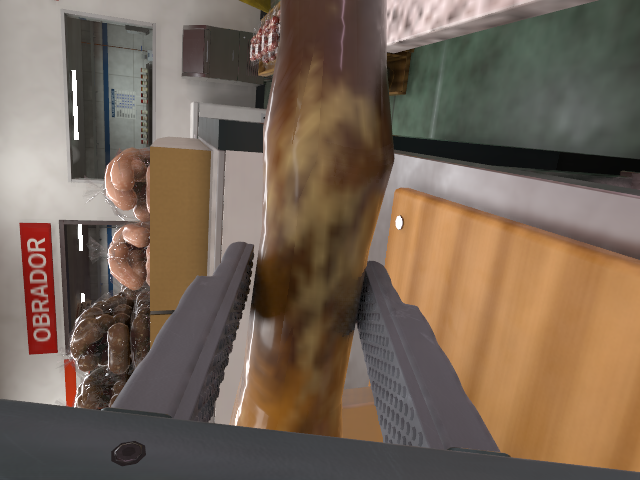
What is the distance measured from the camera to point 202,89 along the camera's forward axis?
5134 mm

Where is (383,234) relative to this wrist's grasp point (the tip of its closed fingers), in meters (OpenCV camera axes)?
(0.077, -0.023, 0.281)

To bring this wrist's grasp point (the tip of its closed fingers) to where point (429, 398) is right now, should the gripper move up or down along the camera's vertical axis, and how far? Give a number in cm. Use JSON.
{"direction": "down", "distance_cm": 2.2}

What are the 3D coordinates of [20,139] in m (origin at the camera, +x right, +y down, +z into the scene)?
(-3.155, -1.059, 4.706)

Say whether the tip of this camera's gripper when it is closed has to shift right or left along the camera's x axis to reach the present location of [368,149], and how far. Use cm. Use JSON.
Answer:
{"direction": "right", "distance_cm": 2.3}

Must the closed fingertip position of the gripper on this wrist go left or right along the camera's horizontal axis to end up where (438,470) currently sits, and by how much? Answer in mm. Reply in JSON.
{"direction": "right", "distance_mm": 26}

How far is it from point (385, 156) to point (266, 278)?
2.46 inches

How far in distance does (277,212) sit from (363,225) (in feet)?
0.101

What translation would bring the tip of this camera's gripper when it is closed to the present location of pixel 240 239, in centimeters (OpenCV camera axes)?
(-12.4, -1.7, 52.7)

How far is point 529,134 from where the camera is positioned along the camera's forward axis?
56.65 inches

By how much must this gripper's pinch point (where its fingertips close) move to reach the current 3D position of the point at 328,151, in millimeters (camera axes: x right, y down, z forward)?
(10, -45, -64)

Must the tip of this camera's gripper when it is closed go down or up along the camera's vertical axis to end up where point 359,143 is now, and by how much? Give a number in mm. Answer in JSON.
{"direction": "up", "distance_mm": 48}

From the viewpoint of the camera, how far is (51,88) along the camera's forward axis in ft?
15.336

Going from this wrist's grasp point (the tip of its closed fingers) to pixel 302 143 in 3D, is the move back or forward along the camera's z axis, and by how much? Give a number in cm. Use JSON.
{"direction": "back", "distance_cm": 6.1}

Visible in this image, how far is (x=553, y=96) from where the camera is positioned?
1351 mm

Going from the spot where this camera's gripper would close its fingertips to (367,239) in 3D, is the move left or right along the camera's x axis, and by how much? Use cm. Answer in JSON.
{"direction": "right", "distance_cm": 2.4}

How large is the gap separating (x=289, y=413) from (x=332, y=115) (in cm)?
11.4

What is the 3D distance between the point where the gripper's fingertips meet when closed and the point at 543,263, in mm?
144

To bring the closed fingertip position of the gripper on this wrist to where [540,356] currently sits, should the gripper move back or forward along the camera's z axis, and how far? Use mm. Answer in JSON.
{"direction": "forward", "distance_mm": 50}

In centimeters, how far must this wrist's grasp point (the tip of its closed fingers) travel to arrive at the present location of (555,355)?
15.1
